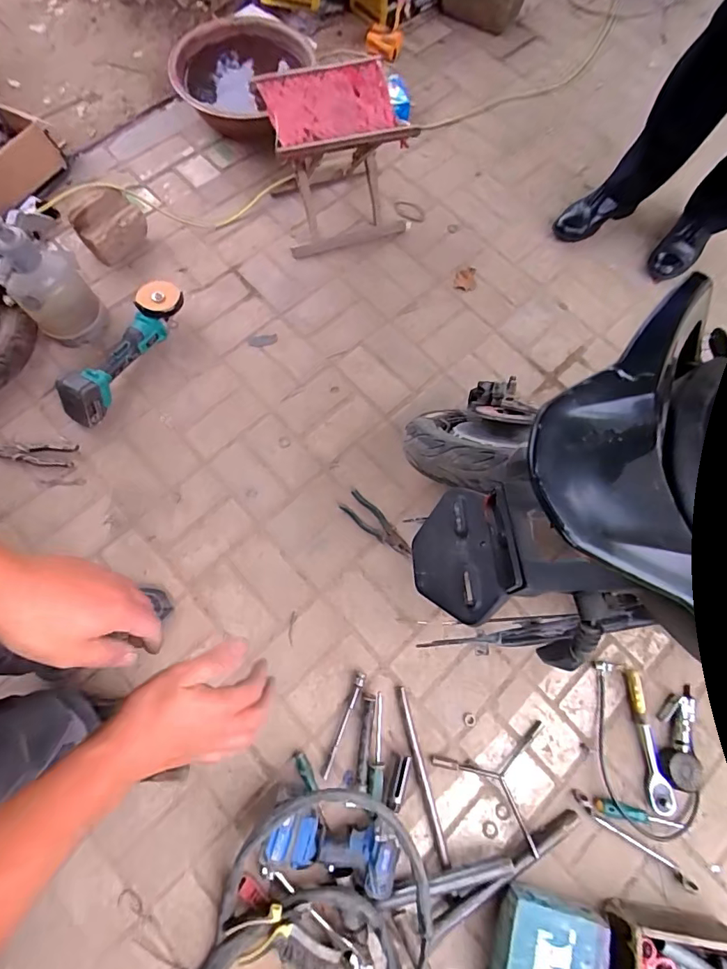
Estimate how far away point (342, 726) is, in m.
0.898
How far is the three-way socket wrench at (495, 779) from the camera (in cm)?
88.4
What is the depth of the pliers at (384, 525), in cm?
101.5
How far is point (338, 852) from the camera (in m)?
0.773
